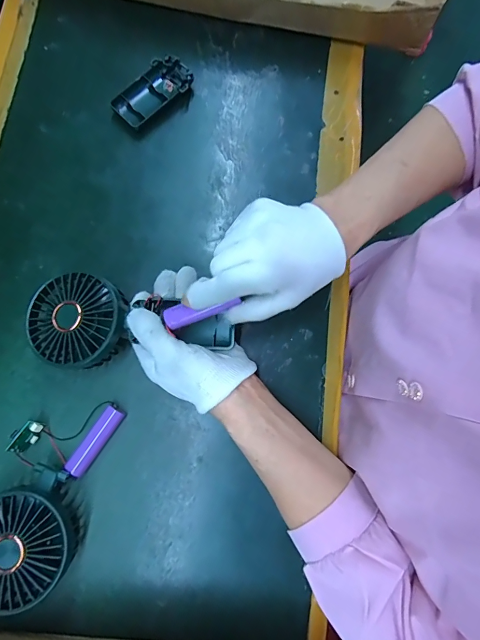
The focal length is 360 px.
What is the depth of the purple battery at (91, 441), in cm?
33.5
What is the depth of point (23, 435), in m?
0.32
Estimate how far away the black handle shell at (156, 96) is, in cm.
40.8
